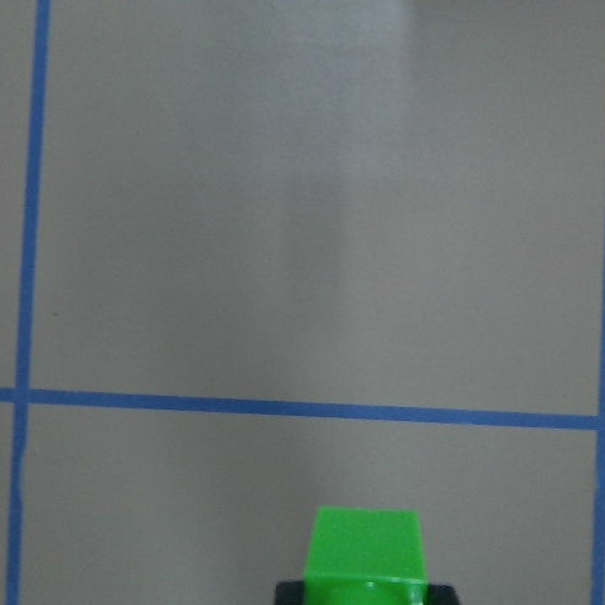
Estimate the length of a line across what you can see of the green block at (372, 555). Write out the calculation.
Actual span ≈ 3.0 cm
Opposite edges: (309, 555), (421, 555)
Apparent span = 421 - 309 = 112 px
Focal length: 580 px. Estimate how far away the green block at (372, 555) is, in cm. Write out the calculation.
Depth = focal length * actual span / apparent span = 580 * 3.0 / 112 = 15.5 cm
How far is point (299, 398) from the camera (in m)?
0.402
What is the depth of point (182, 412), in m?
0.403
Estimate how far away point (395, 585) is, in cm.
14.5
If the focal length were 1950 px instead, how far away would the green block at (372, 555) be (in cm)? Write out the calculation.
Depth = focal length * actual span / apparent span = 1950 * 3.0 / 112 = 52.2 cm
